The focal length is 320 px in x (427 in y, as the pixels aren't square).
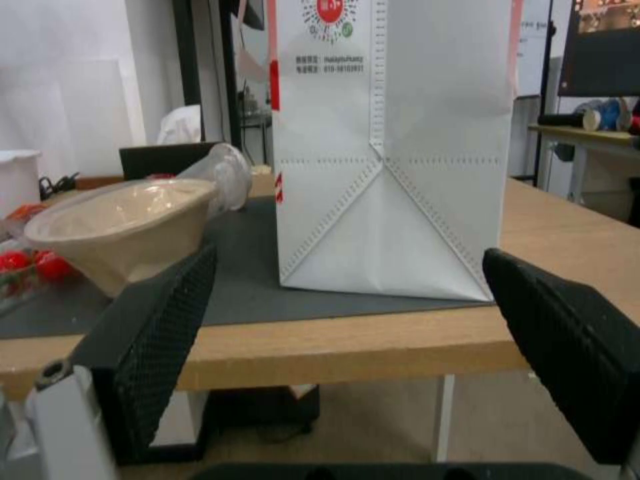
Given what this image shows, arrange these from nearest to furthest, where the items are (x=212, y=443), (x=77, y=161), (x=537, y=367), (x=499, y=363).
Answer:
(x=537, y=367)
(x=499, y=363)
(x=77, y=161)
(x=212, y=443)

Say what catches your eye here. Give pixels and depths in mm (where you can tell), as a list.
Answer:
- round red logo (328,11)
- food delivery bag (387,147): 257 mm

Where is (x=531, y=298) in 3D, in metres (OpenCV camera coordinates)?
(0.061, 0.012, 0.093)

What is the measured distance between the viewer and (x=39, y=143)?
31.85 inches

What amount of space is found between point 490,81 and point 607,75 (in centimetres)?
122.2

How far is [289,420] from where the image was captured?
1111mm

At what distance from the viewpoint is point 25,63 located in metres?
0.759

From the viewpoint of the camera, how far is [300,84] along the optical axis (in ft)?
0.842

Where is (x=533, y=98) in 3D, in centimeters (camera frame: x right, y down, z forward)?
(169.7, -88.4, 254.3)

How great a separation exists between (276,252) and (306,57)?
0.614ft

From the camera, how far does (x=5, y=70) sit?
763 millimetres

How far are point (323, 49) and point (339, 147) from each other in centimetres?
5.8

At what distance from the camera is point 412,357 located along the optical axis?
0.225 meters

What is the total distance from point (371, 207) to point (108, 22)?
79.9cm

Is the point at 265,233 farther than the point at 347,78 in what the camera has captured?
Yes

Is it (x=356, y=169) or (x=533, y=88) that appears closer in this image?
(x=356, y=169)

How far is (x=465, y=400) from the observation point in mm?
1230

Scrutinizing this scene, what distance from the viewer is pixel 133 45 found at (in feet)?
2.485
